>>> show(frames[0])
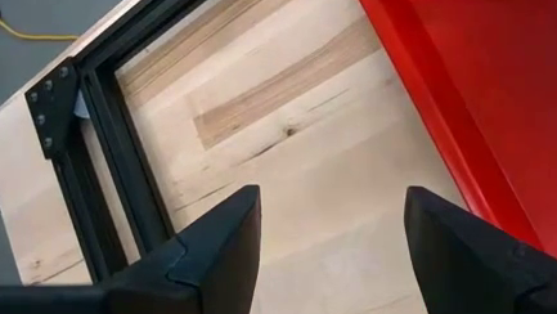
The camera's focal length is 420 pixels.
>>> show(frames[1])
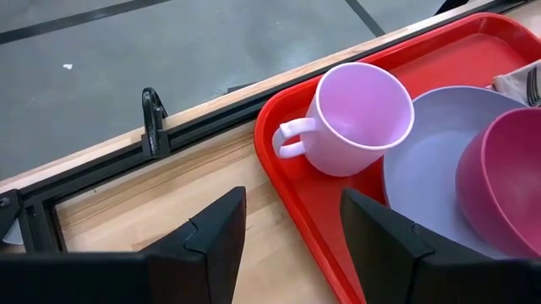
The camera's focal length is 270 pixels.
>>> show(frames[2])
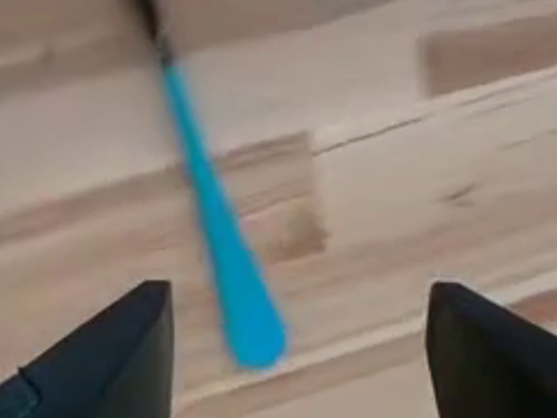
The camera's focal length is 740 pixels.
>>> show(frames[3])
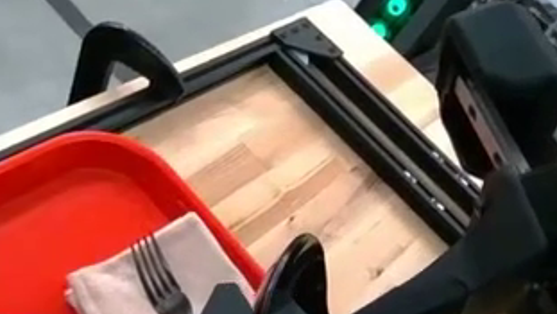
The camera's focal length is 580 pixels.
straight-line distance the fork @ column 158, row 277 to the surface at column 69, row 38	57.5 in.
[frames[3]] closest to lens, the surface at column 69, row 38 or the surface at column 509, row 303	The surface at column 509, row 303.
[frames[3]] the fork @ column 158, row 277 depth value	15.8 in.
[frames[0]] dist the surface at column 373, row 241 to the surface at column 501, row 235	6.9 in.
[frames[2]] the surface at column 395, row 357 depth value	11.7 in.
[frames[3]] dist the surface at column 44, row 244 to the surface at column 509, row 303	12.2 in.
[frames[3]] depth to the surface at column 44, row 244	15.3 in.
